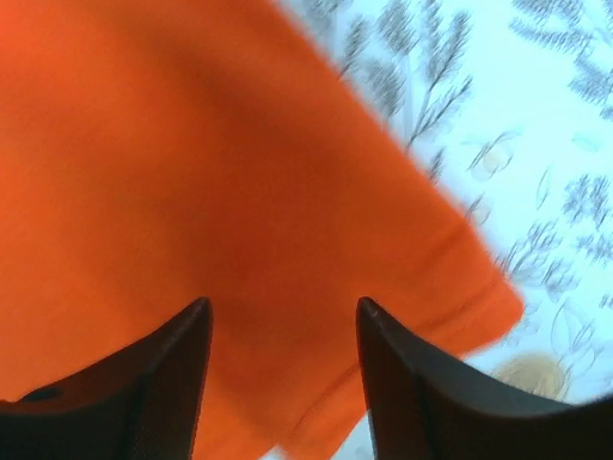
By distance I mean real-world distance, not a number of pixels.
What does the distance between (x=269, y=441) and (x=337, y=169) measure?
0.365 feet

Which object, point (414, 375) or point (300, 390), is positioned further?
point (300, 390)

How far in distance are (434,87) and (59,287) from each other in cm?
13.9

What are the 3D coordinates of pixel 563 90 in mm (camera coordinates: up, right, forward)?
(44, 81, 152)

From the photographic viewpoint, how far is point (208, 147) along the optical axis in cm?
14.3

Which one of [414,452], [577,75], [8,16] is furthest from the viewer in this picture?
[577,75]

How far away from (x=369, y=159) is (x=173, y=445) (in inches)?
3.79

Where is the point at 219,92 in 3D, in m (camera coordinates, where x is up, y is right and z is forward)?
(0.039, -0.025, 0.135)

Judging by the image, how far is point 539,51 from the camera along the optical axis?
14.6 cm

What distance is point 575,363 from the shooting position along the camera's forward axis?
0.656ft

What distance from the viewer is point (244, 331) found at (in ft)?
0.558

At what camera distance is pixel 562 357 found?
0.198 m

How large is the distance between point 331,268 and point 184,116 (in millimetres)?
68

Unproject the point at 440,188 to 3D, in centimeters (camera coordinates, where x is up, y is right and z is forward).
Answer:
(1.4, 4.4, 15.8)

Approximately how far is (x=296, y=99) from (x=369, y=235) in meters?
0.049

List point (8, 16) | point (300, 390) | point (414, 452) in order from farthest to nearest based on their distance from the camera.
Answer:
point (300, 390), point (8, 16), point (414, 452)

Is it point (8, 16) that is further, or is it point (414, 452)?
point (8, 16)

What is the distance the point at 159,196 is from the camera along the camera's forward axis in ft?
0.484

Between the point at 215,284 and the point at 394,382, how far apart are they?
0.286ft

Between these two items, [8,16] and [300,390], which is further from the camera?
[300,390]

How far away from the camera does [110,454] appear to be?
2.44 inches

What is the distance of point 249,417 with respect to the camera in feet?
0.590

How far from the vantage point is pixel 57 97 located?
0.435ft
